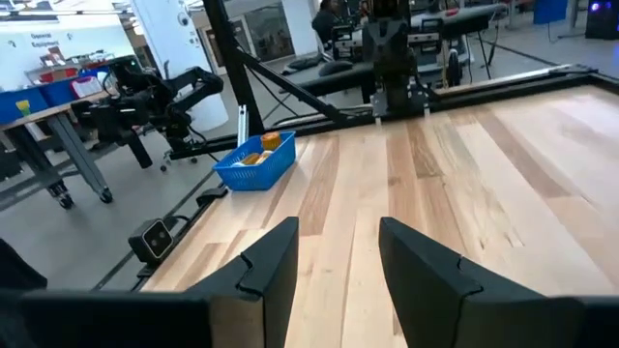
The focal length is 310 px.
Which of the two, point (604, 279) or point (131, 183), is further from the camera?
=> Point (131, 183).
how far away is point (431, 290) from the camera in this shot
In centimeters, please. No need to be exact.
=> 7 centimeters.
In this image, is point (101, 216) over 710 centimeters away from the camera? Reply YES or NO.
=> NO.
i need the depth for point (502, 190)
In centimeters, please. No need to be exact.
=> 40 centimeters.
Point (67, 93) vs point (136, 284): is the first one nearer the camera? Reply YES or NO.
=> NO.
